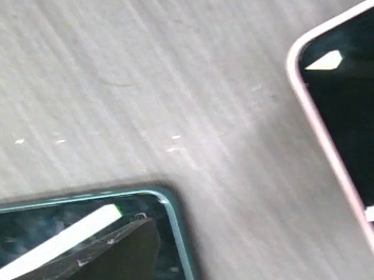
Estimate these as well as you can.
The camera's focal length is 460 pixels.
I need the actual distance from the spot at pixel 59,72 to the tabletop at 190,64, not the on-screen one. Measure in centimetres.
They're about 6.6 centimetres apart.
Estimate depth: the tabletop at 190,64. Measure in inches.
Close to 8.3 inches.
